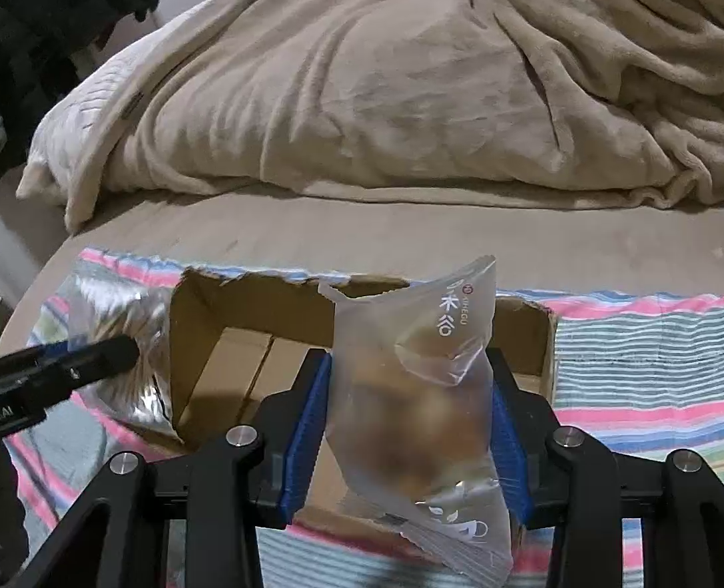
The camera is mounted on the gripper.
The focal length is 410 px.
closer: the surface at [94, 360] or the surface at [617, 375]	surface at [94, 360]
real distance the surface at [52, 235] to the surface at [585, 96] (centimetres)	195.3
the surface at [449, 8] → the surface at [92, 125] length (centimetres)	55.1
